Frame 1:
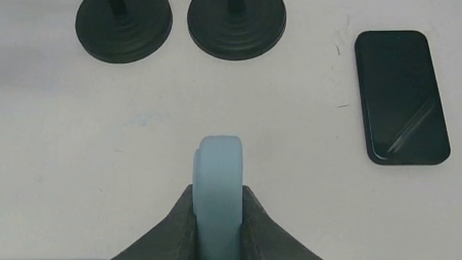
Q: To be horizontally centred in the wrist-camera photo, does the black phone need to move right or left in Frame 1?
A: Left.
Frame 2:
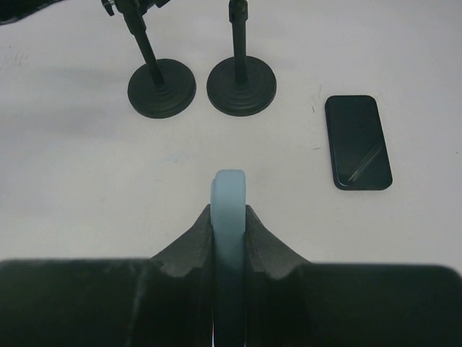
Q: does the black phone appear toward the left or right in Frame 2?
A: Right.
